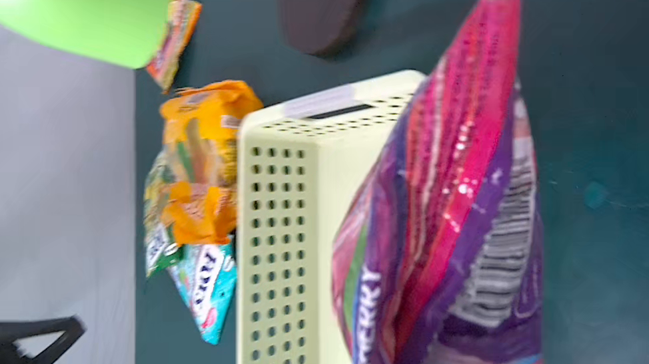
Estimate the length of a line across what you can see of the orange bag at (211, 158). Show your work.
True size ≈ 16.4 cm
Opposite edges: (211, 84), (211, 243)
Size in the image = 243 - 84 = 159 px
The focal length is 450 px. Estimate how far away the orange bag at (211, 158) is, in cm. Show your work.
Depth = focal length * true size / size in the image = 450 * 16.4 / 159 = 46.4 cm
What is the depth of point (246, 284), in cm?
38.2
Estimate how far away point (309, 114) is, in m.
0.335
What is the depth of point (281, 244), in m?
0.407
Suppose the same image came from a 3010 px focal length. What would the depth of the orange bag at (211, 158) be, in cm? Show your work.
Depth = focal length * true size / size in the image = 3010 * 16.4 / 159 = 310.5 cm
